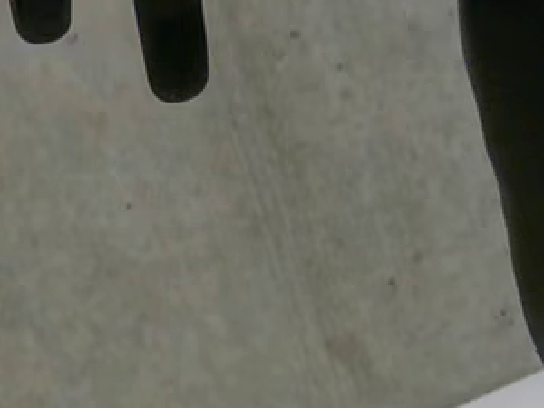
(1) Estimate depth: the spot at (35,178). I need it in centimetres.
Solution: 64.6 centimetres
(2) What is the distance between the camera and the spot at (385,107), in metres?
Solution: 0.766 metres
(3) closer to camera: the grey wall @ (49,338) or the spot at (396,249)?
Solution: The grey wall @ (49,338)
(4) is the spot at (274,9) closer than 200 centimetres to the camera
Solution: Yes
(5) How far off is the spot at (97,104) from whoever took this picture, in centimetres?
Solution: 66.8 centimetres
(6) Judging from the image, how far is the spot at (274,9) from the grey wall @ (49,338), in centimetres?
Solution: 38.9 centimetres
